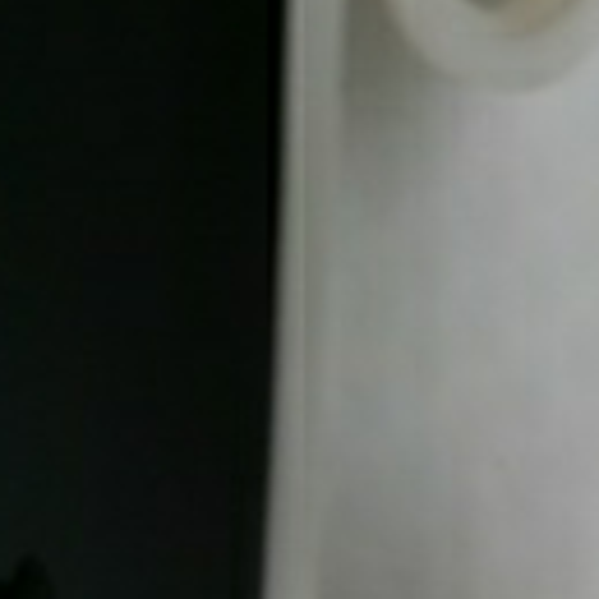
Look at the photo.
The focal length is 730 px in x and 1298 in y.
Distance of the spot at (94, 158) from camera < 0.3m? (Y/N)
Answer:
Y
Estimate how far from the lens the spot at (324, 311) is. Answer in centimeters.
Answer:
12.6cm
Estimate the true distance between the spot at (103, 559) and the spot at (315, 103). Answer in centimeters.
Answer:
6.1cm
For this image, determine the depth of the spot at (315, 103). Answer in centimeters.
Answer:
12.2cm
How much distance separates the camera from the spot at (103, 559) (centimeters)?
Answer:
13.6cm
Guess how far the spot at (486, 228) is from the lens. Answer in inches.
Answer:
4.8in
